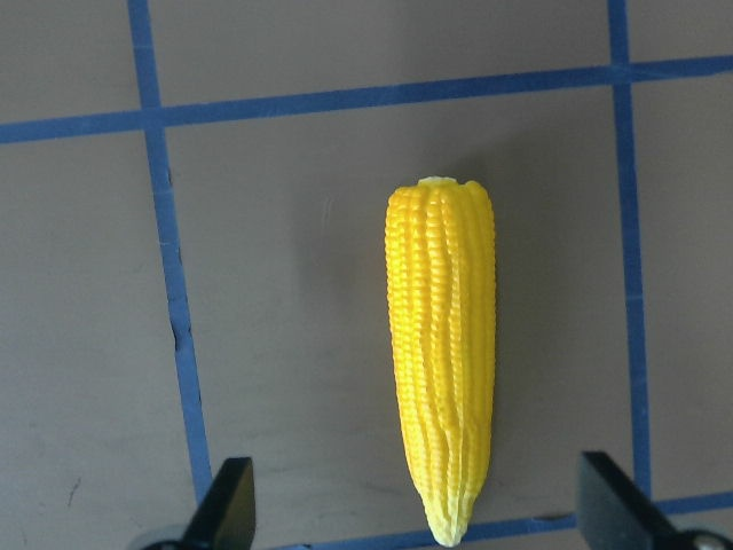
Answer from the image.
What's the z-distance of the corn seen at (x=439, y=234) from the camera? Answer in centimetres. A rough figure will do. Digits only. Answer: 23
What move in the plane at right angles to the fingers makes the tool tip face the corn head-on? Answer in centimetres. A rough figure will do. Digits only. Use signs: + is right and up. Answer: +2, +7
